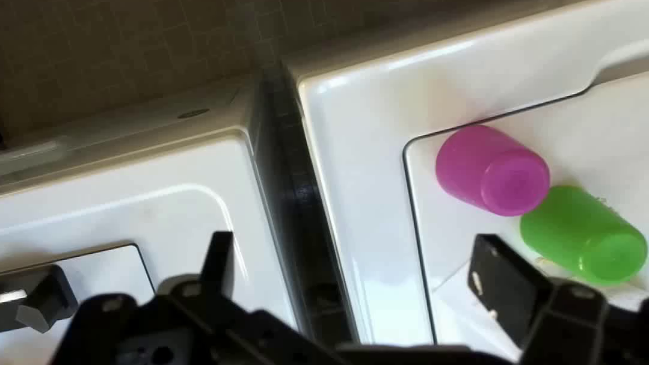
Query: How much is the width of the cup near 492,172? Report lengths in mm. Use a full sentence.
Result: The cup near 492,172 is roughly 66 millimeters across.
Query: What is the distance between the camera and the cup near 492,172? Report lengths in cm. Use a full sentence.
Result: The cup near 492,172 sits 35.1 centimeters from the camera.
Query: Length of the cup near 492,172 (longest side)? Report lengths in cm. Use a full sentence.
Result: At its longest, the cup near 492,172 measures roughly 10.0 centimeters.
